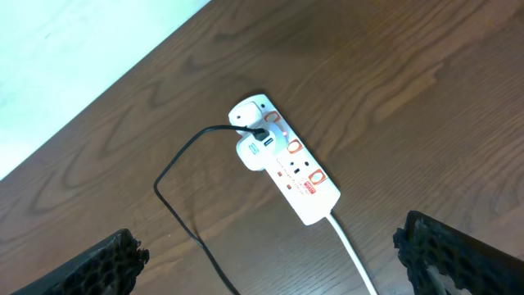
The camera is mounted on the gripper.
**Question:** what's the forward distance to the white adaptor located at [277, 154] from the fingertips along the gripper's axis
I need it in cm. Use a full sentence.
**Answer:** The gripper's remaining advance to be level with the white adaptor located at [277, 154] is 25.3 cm.

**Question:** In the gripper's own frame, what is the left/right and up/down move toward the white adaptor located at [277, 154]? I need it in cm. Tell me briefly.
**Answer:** Go 2.2 cm to the right and 8.9 cm down.

